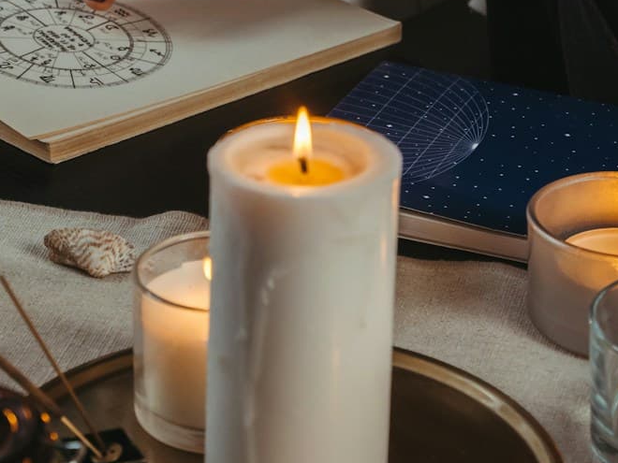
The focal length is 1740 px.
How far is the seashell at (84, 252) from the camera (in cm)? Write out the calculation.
Edges: (46, 233), (132, 266)
True size ≈ 4.2 cm
Size in the image = √((132 − 46)² + (266 − 233)²) = 92 px
Distance = focal length × true size ÷ size in the image = 1740 × 4.2 ÷ 92 = 79.4 cm
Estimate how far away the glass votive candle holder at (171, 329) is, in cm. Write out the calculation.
Edges: (174, 235), (169, 446)
True size ≈ 7.8 cm
Size in the image = √((174 − 169)² + (446 − 235)²) = 211 px
Distance = focal length × true size ÷ size in the image = 1740 × 7.8 ÷ 211 = 64.3 cm
